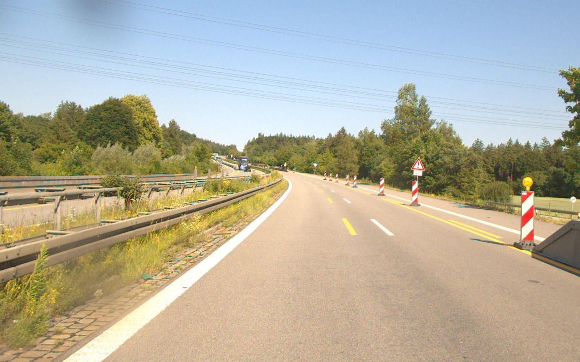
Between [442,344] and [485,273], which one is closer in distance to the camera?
[442,344]

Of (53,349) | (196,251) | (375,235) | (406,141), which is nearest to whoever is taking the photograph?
(53,349)

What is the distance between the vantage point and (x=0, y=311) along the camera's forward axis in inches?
234

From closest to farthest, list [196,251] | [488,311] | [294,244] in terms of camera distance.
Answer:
[488,311], [196,251], [294,244]

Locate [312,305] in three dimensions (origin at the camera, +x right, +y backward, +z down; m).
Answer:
(0.26, -7.49, 1.36)

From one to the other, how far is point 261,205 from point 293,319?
21.7 meters

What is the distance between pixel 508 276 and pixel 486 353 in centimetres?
430

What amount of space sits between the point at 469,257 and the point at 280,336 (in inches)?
259

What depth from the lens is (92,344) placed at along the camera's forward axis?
19.8ft

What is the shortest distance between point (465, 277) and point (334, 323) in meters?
3.59

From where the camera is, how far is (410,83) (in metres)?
77.9

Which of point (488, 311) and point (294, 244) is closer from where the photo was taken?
point (488, 311)

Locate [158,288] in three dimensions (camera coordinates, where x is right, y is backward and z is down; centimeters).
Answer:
(-167, -847, 131)

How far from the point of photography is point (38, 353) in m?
5.54

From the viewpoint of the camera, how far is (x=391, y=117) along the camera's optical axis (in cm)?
7812

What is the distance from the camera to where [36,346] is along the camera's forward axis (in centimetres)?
577

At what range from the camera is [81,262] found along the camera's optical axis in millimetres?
8188

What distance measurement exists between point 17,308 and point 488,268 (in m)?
6.87

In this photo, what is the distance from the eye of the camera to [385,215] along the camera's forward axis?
23.0 metres

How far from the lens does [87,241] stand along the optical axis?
8224mm

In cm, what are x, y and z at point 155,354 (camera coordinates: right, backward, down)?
(-111, -554, 138)

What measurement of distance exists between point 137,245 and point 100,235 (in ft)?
3.55

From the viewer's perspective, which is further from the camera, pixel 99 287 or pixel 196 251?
pixel 196 251
